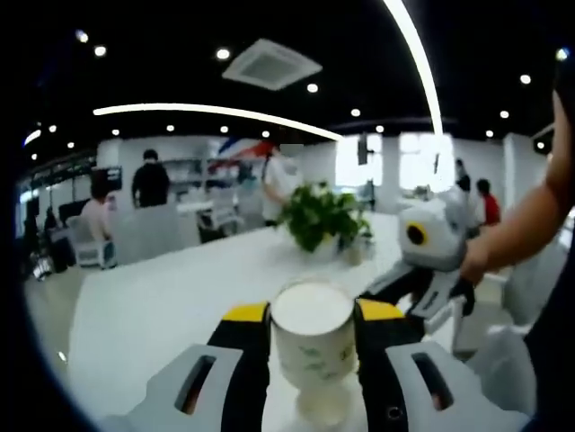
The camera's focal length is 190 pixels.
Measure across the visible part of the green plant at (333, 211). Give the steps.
Real size ≈ 30.2 cm
Edge pixels: (289, 230), (357, 202)
Size in the image = √((357 - 289)² + (230 - 202)²) = 74 px
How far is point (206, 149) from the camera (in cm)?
450.1
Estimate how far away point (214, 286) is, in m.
0.58
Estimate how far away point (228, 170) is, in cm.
504.0
